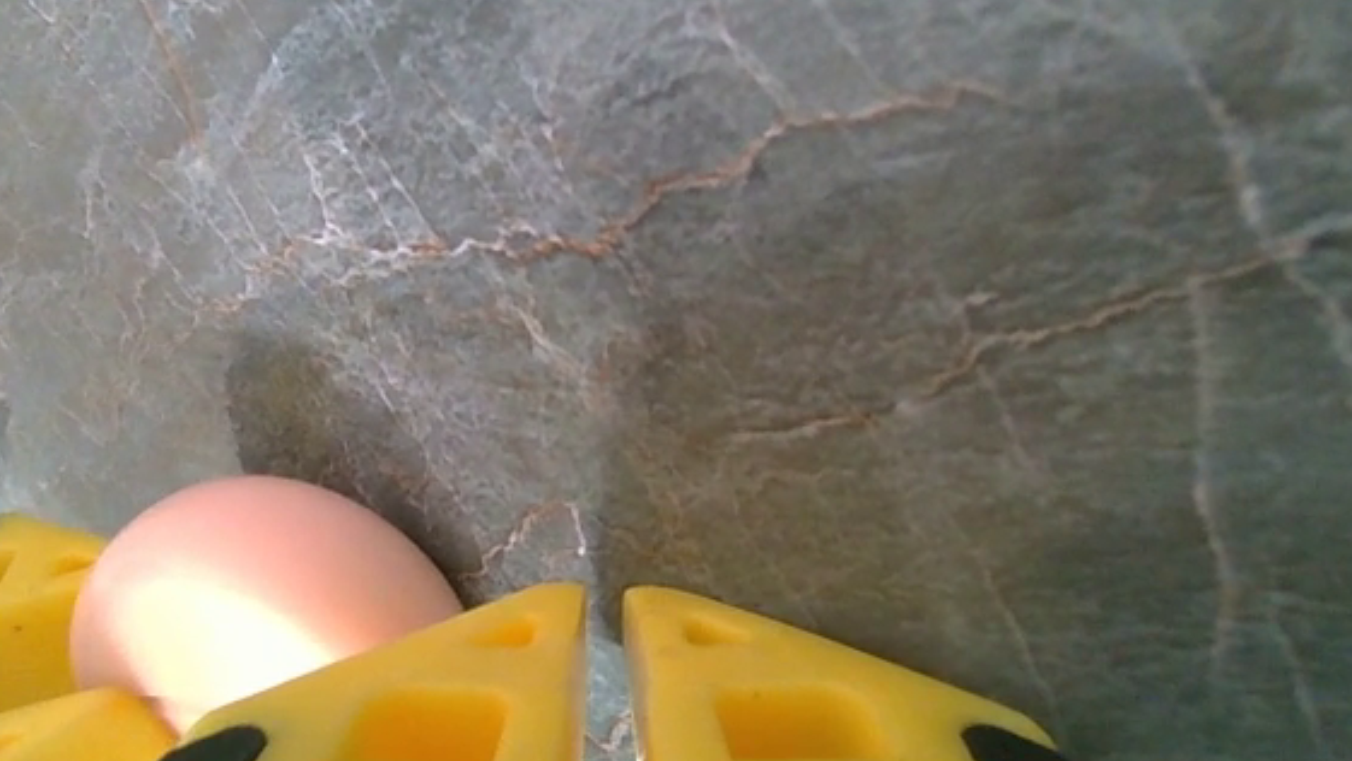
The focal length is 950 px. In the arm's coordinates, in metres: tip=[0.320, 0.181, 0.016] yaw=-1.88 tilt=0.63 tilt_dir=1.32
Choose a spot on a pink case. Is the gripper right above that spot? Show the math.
Pink case: pixel (239, 591)
Going straight down, the gripper lands at: (618, 618)
Error right in the image ≈ -0.033 m
Error up in the image ≈ 0.001 m
Image right, in the arm's axes = (cos(yaw), sin(yaw)) = (cos(-1.88), sin(-1.88)) = (-0.304, -0.953)
Image up, in the arm's axes = (-sin(yaw), cos(yaw)) = (0.953, -0.304)
Move = error right × image right + error up × image up = -0.033 × (-0.304, -0.953) + 0.001 × (0.953, -0.304) = (0.011, 0.031) m
New position = tip + move = (0.320, 0.181) + (0.011, 0.031) = (0.331, 0.212) m
Length of the move = √(0.011² + 0.031²) = 0.033 m
Lined up (within 0.02 m)? 0.033 ≥ 0.02, so no
